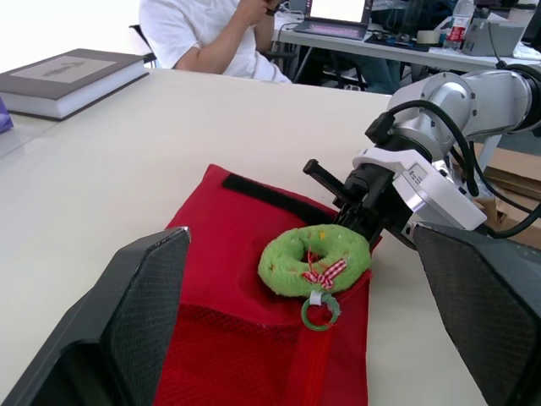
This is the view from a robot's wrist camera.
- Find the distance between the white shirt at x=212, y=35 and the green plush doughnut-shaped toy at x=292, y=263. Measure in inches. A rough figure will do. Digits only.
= 41
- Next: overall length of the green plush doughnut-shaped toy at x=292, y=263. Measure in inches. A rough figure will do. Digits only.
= 3
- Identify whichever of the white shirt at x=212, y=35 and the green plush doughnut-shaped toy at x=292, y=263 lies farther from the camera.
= white shirt
